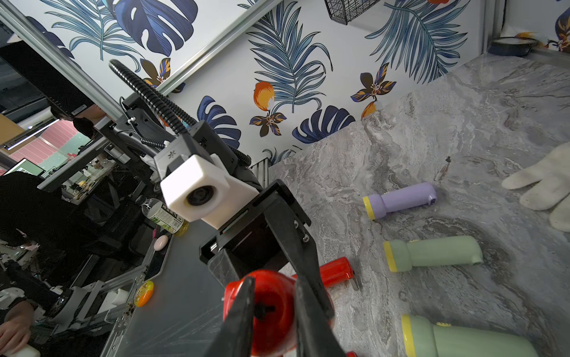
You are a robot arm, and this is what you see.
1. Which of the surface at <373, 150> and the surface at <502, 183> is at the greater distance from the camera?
In this photo, of the surface at <373, 150> and the surface at <502, 183>, the more distant one is the surface at <373, 150>.
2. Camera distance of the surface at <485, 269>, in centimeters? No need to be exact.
The surface at <485, 269> has a depth from the camera of 29 cm.
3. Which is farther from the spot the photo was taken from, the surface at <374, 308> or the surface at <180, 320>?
Of the surface at <374, 308> and the surface at <180, 320>, the one farther from the camera is the surface at <180, 320>.
